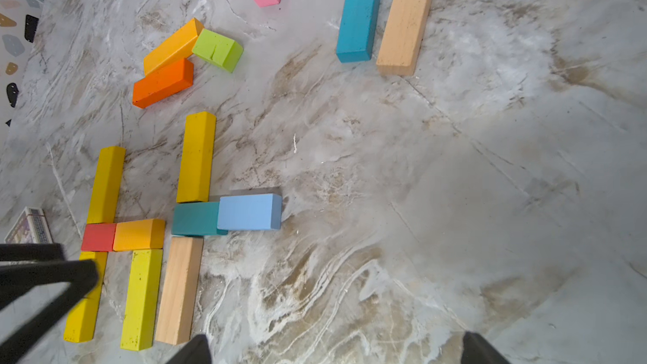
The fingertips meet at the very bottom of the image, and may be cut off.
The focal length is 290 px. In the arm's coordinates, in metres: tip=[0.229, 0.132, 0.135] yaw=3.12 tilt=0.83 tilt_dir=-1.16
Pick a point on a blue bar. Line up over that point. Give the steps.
Blue bar: at (360, 8)
Going straight down, the gripper lands at: (411, 309)
Offset right in the image ≈ -0.027 m
Offset up in the image ≈ 0.232 m
Image right, in the arm's axes = (cos(yaw), sin(yaw)) = (cos(3.12), sin(3.12)) = (-1.000, 0.022)
Image up, in the arm's axes = (-sin(yaw), cos(yaw)) = (-0.022, -1.000)
Move = offset right × image right + offset up × image up = -0.027 × (-1.000, 0.022) + 0.232 × (-0.022, -1.000) = (0.022, -0.233) m
New position = tip + move = (0.229, 0.132) + (0.022, -0.233) = (0.251, -0.101) m
Length of the move = √(0.022² + (-0.233)²) = 0.234 m
Lined up before moving (within 0.02 m)? 0.234 ≥ 0.02, so no
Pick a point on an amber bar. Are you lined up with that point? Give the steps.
Amber bar: at (173, 45)
Going straight down, the gripper lands at: (411, 309)
Offset right in the image ≈ -0.265 m
Offset up in the image ≈ 0.268 m
Image right, in the arm's axes = (cos(yaw), sin(yaw)) = (cos(3.12), sin(3.12)) = (-1.000, 0.022)
Image up, in the arm's axes = (-sin(yaw), cos(yaw)) = (-0.022, -1.000)
Move = offset right × image right + offset up × image up = -0.265 × (-1.000, 0.022) + 0.268 × (-0.022, -1.000) = (0.259, -0.274) m
New position = tip + move = (0.229, 0.132) + (0.259, -0.274) = (0.488, -0.142) m
Length of the move = √(0.259² + (-0.274)²) = 0.377 m
Lined up (within 0.02 m)? 0.377 ≥ 0.02, so no
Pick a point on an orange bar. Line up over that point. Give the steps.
Orange bar: at (162, 83)
Going straight down, the gripper lands at: (411, 309)
Offset right in the image ≈ -0.277 m
Offset up in the image ≈ 0.224 m
Image right, in the arm's axes = (cos(yaw), sin(yaw)) = (cos(3.12), sin(3.12)) = (-1.000, 0.022)
Image up, in the arm's axes = (-sin(yaw), cos(yaw)) = (-0.022, -1.000)
Move = offset right × image right + offset up × image up = -0.277 × (-1.000, 0.022) + 0.224 × (-0.022, -1.000) = (0.272, -0.230) m
New position = tip + move = (0.229, 0.132) + (0.272, -0.230) = (0.501, -0.098) m
Length of the move = √(0.272² + (-0.230)²) = 0.356 m
Lined up before moving (within 0.02 m)? 0.356 ≥ 0.02, so no
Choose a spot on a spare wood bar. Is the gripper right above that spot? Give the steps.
Spare wood bar: at (406, 17)
Going straight down, the gripper lands at: (411, 309)
Offset right in the image ≈ 0.012 m
Offset up in the image ≈ 0.210 m
Image right, in the arm's axes = (cos(yaw), sin(yaw)) = (cos(3.12), sin(3.12)) = (-1.000, 0.022)
Image up, in the arm's axes = (-sin(yaw), cos(yaw)) = (-0.022, -1.000)
Move = offset right × image right + offset up × image up = 0.012 × (-1.000, 0.022) + 0.210 × (-0.022, -1.000) = (-0.017, -0.210) m
New position = tip + move = (0.229, 0.132) + (-0.017, -0.210) = (0.212, -0.078) m
Length of the move = √((-0.017)² + (-0.210)²) = 0.211 m
Lined up (within 0.02 m)? 0.211 ≥ 0.02, so no
